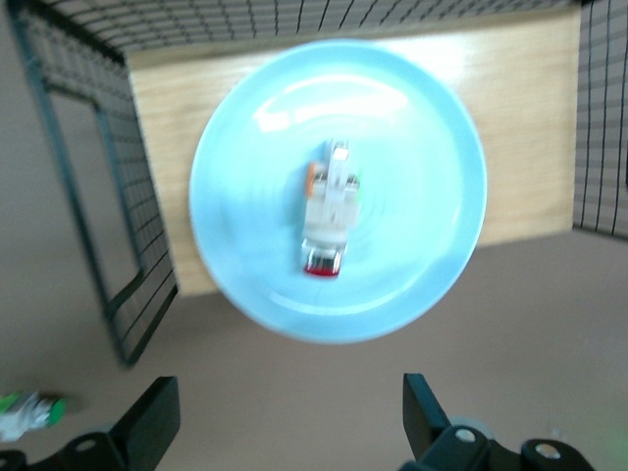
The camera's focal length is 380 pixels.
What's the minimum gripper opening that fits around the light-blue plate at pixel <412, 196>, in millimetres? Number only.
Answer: 183
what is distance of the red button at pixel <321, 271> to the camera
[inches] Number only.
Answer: 9.0
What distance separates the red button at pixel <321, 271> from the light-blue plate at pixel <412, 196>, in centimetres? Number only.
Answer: 8.2
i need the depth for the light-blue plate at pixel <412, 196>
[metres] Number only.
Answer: 0.255
